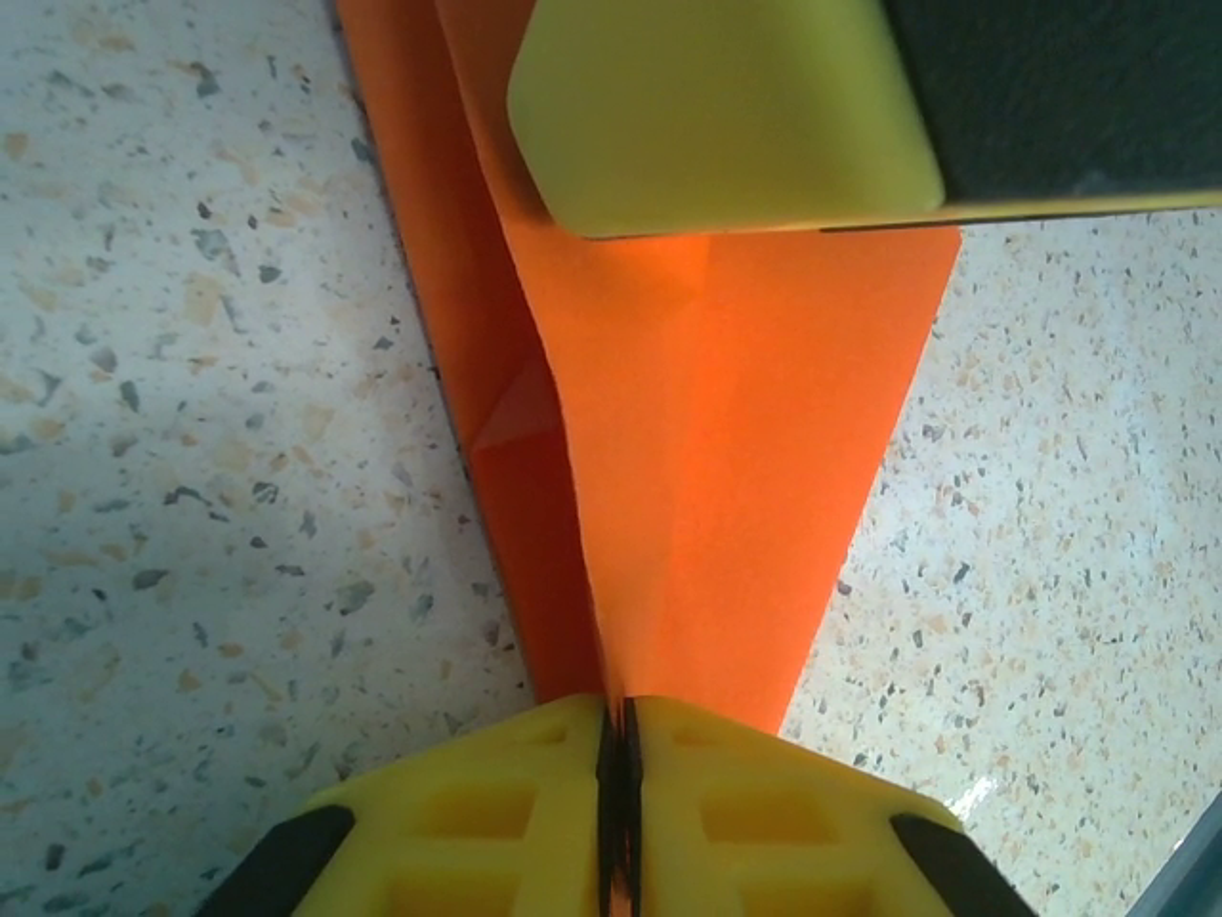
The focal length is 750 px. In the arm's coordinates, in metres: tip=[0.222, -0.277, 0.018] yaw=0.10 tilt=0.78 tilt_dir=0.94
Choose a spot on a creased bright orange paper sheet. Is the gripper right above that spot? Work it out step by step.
Creased bright orange paper sheet: at (676, 405)
Spot straight below the gripper: (585, 714)
Error right in the image ≈ 0.013 m
Error up in the image ≈ 0.043 m
Image right, in the arm's axes = (cos(yaw), sin(yaw)) = (cos(0.10), sin(0.10)) = (0.995, 0.100)
Image up, in the arm's axes = (-sin(yaw), cos(yaw)) = (-0.100, 0.995)
Move = error right × image right + error up × image up = 0.013 × (0.995, 0.100) + 0.043 × (-0.100, 0.995) = (0.009, 0.044) m
Goal = tip + move = (0.222, -0.277) + (0.009, 0.044) = (0.231, -0.233) m
Length of the move = √(0.009² + 0.044²) = 0.045 m
Lined up (within 0.02 m)? 0.045 ≥ 0.02, so no
